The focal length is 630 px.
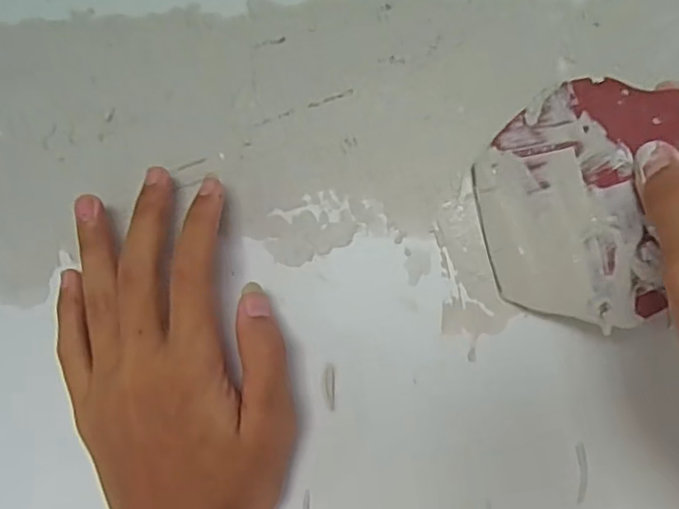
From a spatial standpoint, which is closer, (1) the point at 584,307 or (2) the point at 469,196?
(1) the point at 584,307

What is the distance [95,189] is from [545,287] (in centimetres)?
21.2

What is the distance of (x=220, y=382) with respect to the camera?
0.265m

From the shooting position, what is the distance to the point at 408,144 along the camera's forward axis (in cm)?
29.2

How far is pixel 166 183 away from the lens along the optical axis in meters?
0.287

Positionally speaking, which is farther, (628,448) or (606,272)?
(628,448)

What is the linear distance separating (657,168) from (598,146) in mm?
28

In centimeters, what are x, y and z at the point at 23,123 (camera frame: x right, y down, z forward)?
(-14.8, -6.2, 30.7)

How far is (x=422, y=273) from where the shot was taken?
0.290m

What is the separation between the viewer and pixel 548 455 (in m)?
0.281

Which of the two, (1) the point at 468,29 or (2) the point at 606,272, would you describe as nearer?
(2) the point at 606,272

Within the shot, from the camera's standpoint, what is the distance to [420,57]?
0.956 feet

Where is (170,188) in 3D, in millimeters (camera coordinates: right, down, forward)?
(-76, -30, 288)

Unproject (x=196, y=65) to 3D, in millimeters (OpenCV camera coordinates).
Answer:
(-67, -89, 300)

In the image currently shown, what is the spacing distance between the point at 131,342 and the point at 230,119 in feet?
0.362

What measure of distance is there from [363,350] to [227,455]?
7.5cm

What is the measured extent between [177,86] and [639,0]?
0.717 feet

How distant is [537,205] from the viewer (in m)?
0.266

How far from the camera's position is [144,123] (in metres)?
0.303

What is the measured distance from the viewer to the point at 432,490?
287 mm

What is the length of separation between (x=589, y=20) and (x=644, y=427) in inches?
7.42
